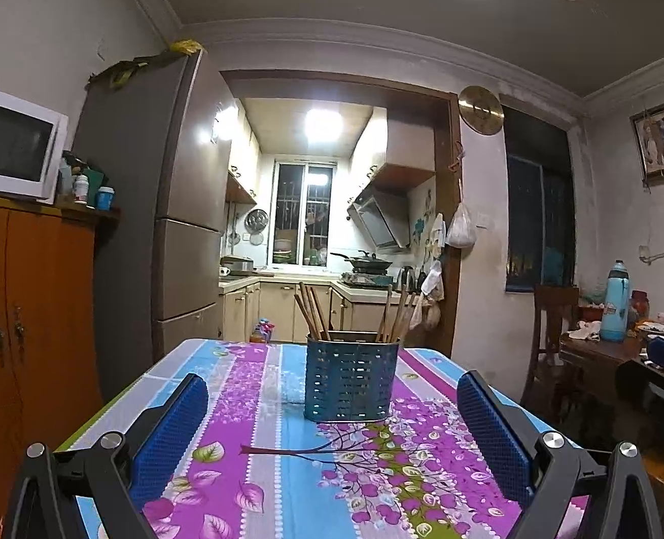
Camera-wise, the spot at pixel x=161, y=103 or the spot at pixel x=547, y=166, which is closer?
spot at pixel x=161, y=103

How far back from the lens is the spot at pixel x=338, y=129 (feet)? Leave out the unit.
9.7

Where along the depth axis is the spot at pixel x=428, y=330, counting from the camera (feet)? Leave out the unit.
5.9

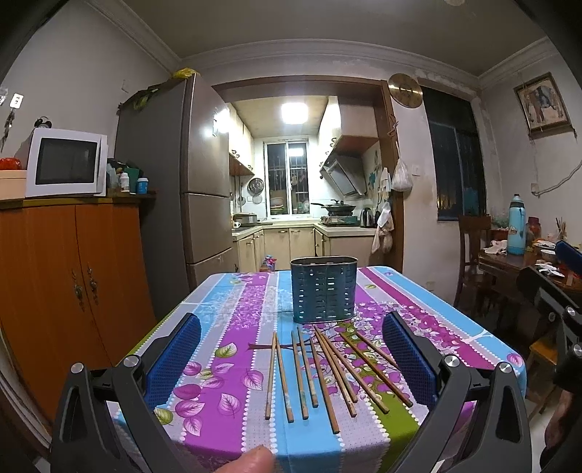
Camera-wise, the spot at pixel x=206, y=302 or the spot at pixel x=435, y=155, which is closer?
spot at pixel x=206, y=302

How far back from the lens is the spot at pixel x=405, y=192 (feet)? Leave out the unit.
5.1

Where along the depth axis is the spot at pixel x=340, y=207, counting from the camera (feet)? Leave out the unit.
8.2

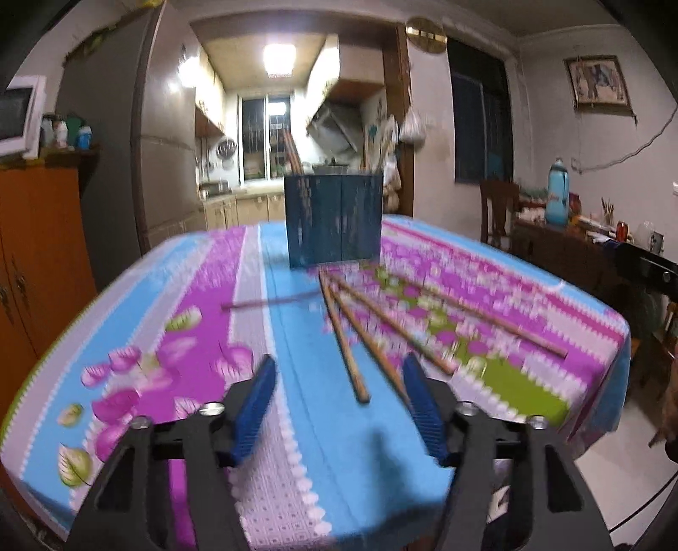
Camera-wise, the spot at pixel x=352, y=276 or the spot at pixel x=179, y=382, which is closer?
spot at pixel x=179, y=382

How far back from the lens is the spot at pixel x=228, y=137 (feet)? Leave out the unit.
9.5

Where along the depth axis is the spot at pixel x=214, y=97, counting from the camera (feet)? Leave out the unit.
6.8

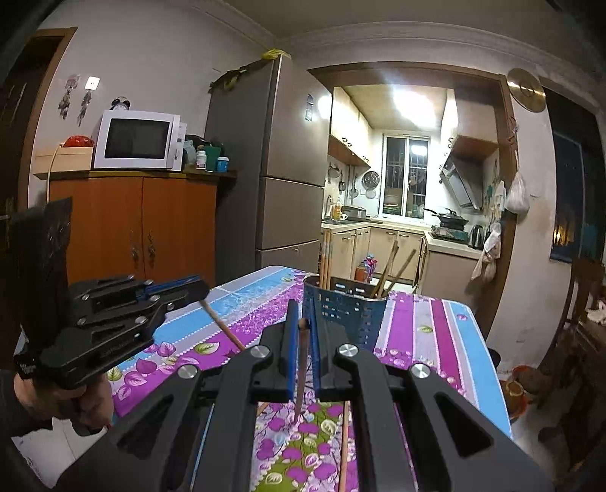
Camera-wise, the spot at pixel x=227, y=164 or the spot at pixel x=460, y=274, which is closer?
spot at pixel x=227, y=164

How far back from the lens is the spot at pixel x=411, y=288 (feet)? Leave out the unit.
9.3

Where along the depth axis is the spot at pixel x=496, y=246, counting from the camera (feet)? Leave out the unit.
3.7

